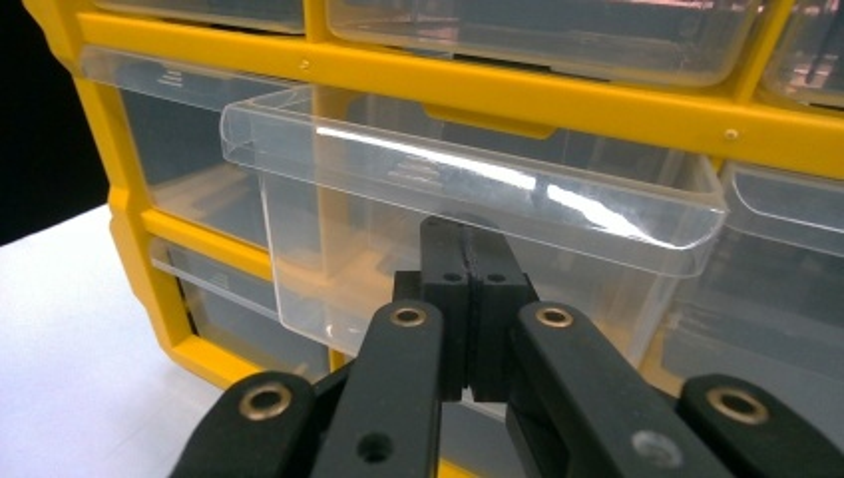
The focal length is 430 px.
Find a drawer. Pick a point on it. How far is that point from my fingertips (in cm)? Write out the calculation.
Where the fingertips would meet: at (455, 263), depth ≈ 11.2 cm
Drawer: at (657, 42), depth ≈ 10.1 cm
Ahead = object depth - fingertip depth = 10.1 - 11.2 = -1.1 cm
Right of the fingertips ≈ 4.7 cm
Down from the fingertips ≈ -5.3 cm
Total distance = sqrt(ahead^2 + right^2 + down^2) = sqrt((-1.1)^2 + 4.7^2 + (-5.3)^2) = 7.2 cm
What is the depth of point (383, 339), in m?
0.069
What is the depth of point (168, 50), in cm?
16.9
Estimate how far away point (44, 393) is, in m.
0.271
